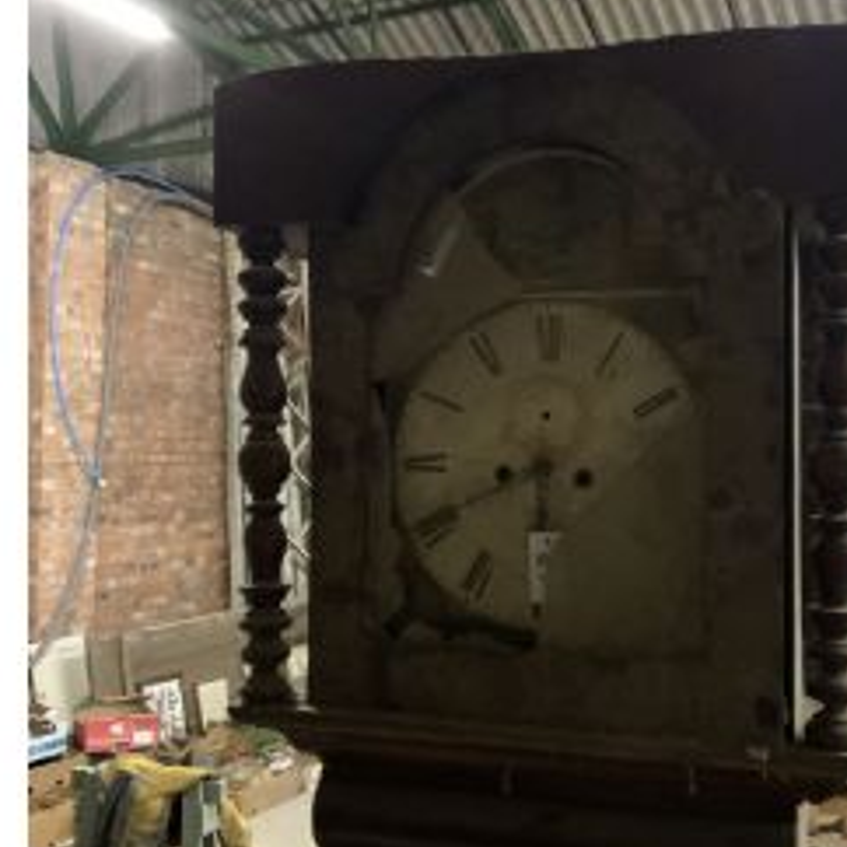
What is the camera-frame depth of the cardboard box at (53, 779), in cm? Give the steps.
Opposite edges: (71, 755), (30, 810)
True span parallel to the image plane ≈ 34.1 cm
Span in pixels = √((71 − 30)² + (810 − 755)²) = 69 px
Focal length ≈ 1070 px
Distance from the camera = focal length × true span ÷ span in pixels = 1070 × 34.1 ÷ 69 = 528.8 cm
